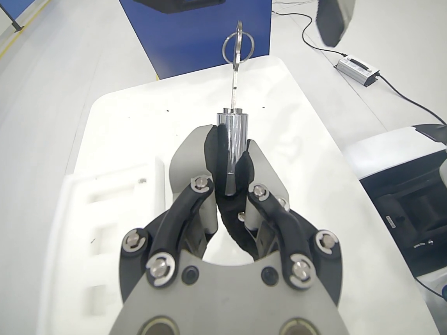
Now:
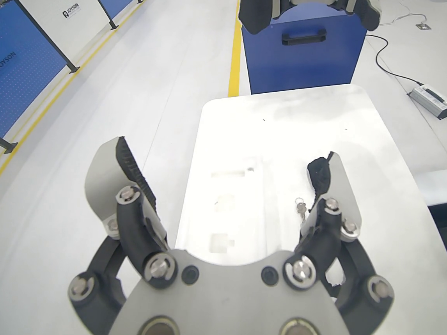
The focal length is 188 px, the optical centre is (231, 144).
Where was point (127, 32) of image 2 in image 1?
[34, 32]
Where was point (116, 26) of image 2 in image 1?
[21, 27]
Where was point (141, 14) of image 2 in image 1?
[50, 11]
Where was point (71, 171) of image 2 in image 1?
out of view
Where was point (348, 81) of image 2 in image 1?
[266, 53]
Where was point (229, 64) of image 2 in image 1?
hidden
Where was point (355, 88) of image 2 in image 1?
[273, 59]
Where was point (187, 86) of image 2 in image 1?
[106, 85]
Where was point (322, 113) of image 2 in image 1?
[236, 92]
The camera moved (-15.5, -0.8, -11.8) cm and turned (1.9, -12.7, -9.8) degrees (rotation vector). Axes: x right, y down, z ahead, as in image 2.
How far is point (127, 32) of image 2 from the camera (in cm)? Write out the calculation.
Match in image 1: (34, 32)
Lens distortion: too large to triangulate
Depth ≈ 324.0 cm
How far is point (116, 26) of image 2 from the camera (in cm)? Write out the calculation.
Match in image 1: (21, 27)
Lens distortion: too large to triangulate
Depth ≈ 359.6 cm
